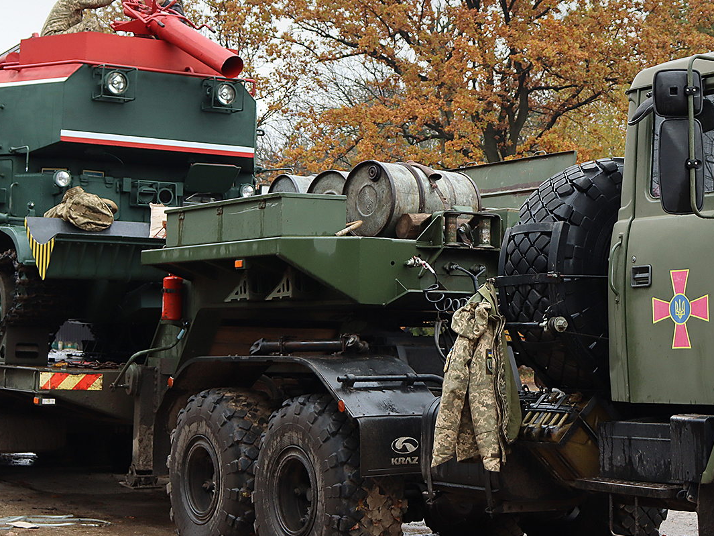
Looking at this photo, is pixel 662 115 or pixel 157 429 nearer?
pixel 662 115

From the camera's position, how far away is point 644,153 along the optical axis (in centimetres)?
587

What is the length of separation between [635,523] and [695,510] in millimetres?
2280

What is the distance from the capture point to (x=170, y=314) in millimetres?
9462

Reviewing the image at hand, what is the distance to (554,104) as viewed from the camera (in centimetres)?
2122

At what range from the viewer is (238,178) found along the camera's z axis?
40.1ft

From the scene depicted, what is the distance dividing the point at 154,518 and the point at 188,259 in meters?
2.71

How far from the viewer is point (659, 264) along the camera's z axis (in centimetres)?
562

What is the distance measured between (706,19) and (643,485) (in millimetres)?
17411

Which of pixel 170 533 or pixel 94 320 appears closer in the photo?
pixel 170 533

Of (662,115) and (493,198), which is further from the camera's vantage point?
(493,198)

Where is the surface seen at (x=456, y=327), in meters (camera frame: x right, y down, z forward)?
(0.51, 0.30, 6.41)

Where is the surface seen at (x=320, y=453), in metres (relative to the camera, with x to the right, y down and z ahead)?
(-0.20, 1.04, 7.10)

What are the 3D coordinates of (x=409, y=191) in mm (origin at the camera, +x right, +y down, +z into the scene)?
(328, -480, 7879)

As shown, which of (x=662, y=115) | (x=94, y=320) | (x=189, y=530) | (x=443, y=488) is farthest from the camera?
(x=94, y=320)

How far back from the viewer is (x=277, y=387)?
8165mm

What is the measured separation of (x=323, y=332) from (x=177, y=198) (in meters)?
3.87

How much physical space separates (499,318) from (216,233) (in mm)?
2565

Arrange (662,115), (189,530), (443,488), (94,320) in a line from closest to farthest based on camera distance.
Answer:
(662,115)
(443,488)
(189,530)
(94,320)

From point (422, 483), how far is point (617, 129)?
21.5 m

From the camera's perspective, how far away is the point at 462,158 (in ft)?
66.4

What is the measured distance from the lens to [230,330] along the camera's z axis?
9058 mm

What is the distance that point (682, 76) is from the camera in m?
5.42
